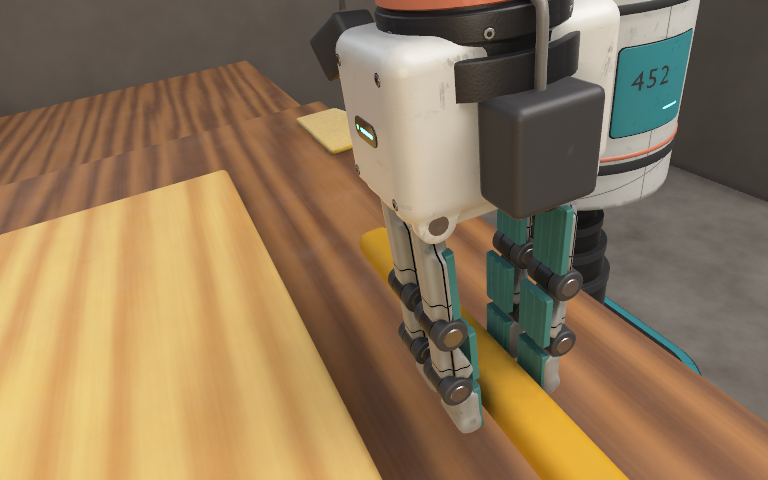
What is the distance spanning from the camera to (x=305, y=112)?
88.0 centimetres

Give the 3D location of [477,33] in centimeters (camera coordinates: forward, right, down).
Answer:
(14.2, 2.6, -5.8)

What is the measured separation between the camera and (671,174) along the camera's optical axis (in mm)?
2078

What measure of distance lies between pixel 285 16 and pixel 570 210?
2018 mm

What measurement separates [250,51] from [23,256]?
64.89 inches

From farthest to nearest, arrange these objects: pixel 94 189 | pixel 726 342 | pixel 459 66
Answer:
pixel 726 342
pixel 94 189
pixel 459 66

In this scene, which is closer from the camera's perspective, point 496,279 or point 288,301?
point 496,279

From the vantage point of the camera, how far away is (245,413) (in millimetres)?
305

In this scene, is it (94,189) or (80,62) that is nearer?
(94,189)

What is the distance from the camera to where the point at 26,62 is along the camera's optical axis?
1.693 metres

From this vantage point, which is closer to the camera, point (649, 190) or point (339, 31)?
point (339, 31)

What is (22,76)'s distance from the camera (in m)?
1.705

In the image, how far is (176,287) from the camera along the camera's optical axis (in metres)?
0.428

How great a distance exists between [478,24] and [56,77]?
6.700 feet

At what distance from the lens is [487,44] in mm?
145

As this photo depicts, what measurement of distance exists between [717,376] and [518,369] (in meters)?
1.273

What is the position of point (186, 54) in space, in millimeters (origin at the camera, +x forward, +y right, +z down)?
(1881, -736, -691)

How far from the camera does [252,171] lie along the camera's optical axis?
693 mm

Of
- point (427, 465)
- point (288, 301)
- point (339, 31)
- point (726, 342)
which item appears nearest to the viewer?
point (339, 31)

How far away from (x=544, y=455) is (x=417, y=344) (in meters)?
0.071

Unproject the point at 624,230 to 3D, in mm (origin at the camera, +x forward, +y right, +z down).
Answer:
(1794, 854, -34)

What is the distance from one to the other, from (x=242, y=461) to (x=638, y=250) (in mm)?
1691

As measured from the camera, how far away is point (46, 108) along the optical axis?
5.510 ft
